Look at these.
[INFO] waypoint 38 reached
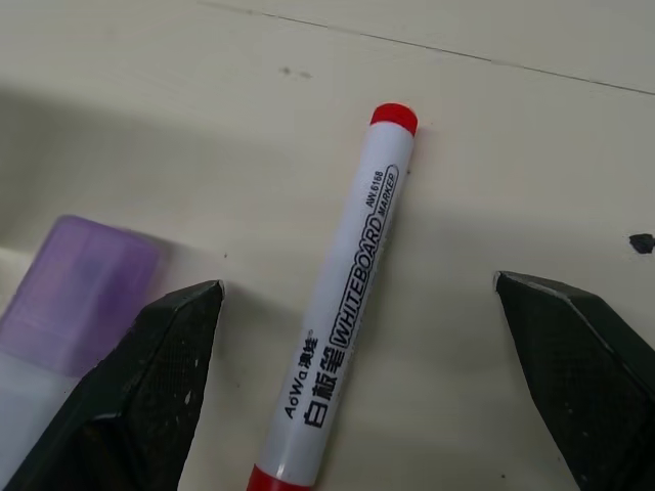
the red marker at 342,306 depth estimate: 9.6 centimeters
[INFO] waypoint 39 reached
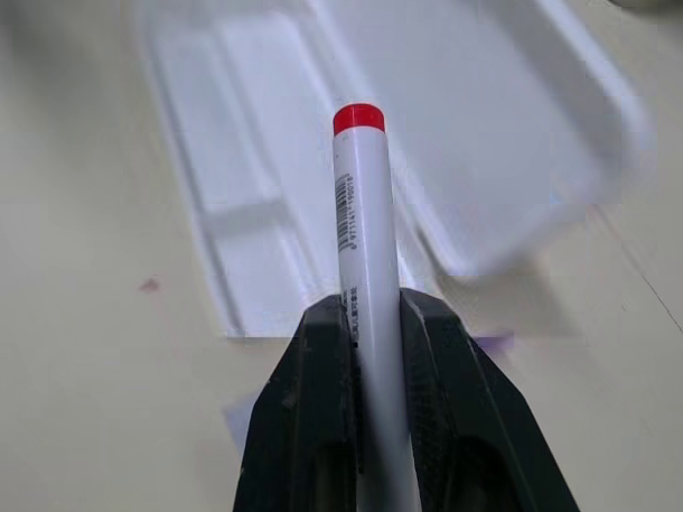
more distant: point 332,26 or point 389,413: point 332,26
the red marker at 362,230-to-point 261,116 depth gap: 12.5 centimeters
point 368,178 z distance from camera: 10.5 centimeters
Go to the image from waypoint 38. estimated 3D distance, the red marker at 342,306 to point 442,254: 3.5 centimeters
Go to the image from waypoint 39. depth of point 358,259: 9.7 centimeters
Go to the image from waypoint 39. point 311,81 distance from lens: 24.0 centimeters
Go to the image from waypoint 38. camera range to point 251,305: 10.7 centimeters
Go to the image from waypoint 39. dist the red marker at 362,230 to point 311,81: 16.8 centimeters
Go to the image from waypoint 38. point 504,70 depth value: 13.7 centimeters
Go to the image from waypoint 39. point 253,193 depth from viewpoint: 20.7 centimeters
